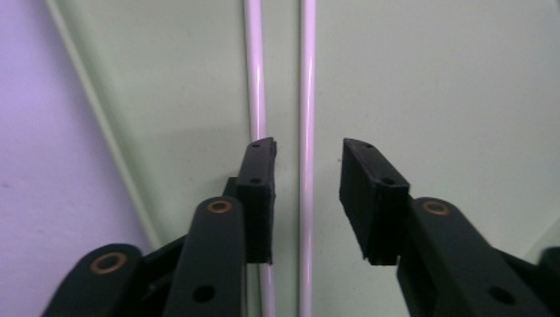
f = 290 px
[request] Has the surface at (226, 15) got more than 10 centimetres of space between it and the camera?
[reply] Yes
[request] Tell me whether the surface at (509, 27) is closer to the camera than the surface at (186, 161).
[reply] No
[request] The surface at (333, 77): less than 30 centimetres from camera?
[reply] Yes
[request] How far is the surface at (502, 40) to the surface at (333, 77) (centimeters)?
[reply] The vector from the surface at (502, 40) to the surface at (333, 77) has a length of 16.4 centimetres.
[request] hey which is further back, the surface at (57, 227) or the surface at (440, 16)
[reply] Of the surface at (57, 227) and the surface at (440, 16), the one sitting further away is the surface at (440, 16).
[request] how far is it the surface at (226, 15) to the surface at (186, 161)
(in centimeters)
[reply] The distance of the surface at (226, 15) from the surface at (186, 161) is about 6.8 centimetres.
